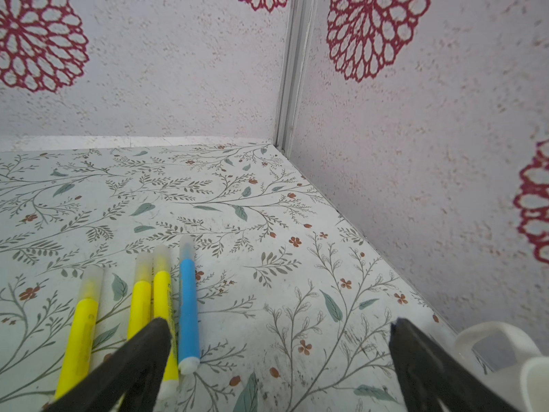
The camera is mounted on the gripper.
[request] What is the distance between the camera and the spot at pixel (9, 112), in centimetres? Leave out the unit.
[reply] 40.0
[request] What is the distance between the camera and the spot at pixel (85, 322), in centimetres? Leave out the unit.
[reply] 18.8
[request] What is the distance between the camera and the spot at pixel (190, 183), in centimetres? Leave out the unit.
[reply] 38.4
